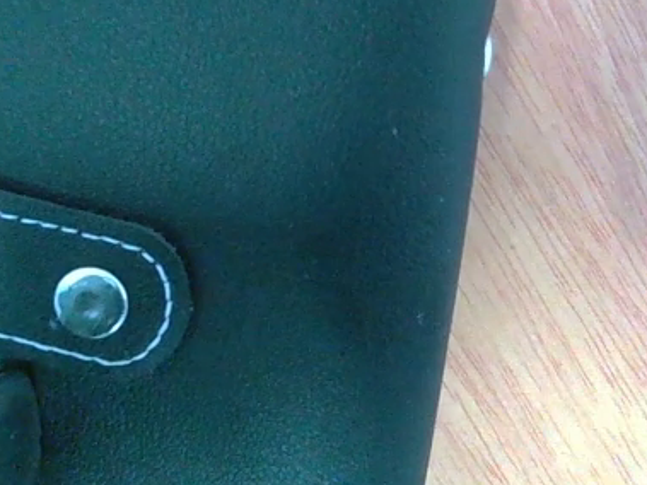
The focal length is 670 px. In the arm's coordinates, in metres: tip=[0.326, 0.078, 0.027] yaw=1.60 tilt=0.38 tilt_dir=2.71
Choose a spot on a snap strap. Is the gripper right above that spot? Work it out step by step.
Snap strap: at (62, 284)
Spot straight below the gripper: (349, 408)
Offset right in the image ≈ -0.038 m
Offset up in the image ≈ 0.019 m
Image right, in the arm's axes = (cos(yaw), sin(yaw)) = (cos(1.60), sin(1.60)) = (-0.029, 1.000)
Image up, in the arm's axes = (-sin(yaw), cos(yaw)) = (-1.000, -0.029)
Move = offset right × image right + offset up × image up = -0.038 × (-0.029, 1.000) + 0.019 × (-1.000, -0.029) = (-0.018, -0.039) m
Target = tip + move = (0.326, 0.078) + (-0.018, -0.039) = (0.308, 0.039) m
Length of the move = √((-0.018)² + (-0.039)²) = 0.043 m
Lined up (within 0.02 m)? 0.043 ≥ 0.02, so no
